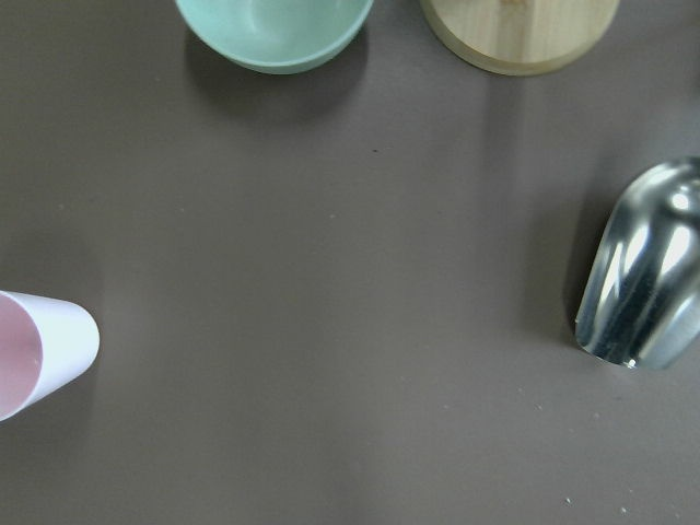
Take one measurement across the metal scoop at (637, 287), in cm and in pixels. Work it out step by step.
Physical span ~ 12.9 cm
Edges: (637, 178), (637, 366)
Span in the image = 366 - 178 = 188 px
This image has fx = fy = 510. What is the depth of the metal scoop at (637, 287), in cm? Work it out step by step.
Depth = focal length * physical span / span in the image = 510 * 12.9 / 188 = 35.0 cm
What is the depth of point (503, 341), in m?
0.364
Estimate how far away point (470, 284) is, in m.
0.367
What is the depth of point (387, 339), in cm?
36.6
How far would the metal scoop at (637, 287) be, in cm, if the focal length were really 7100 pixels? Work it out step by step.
Depth = focal length * physical span / span in the image = 7100 * 12.9 / 188 = 487.2 cm
